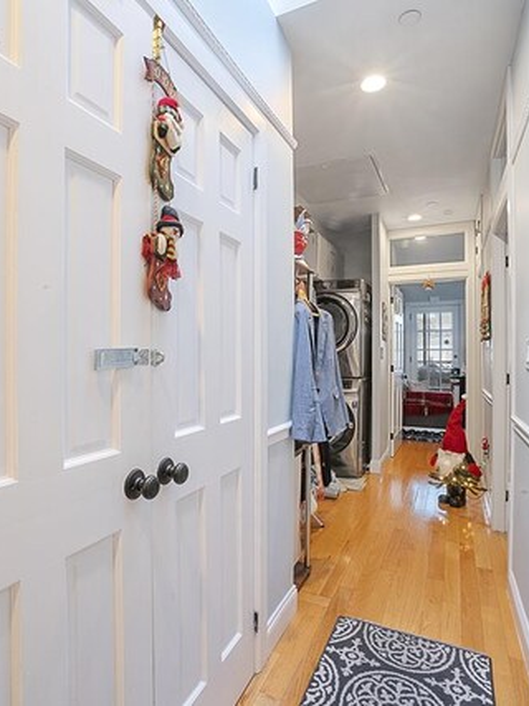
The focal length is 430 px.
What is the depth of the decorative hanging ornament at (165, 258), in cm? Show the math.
Edge pixels: (167, 204), (157, 309)
Real size ~ 26.2 cm
Apparent size = sqrt((167 - 157)**2 + (309 - 204)**2) = 105 px
Depth = focal length * real size / apparent size = 430 * 26.2 / 105 = 107.3 cm
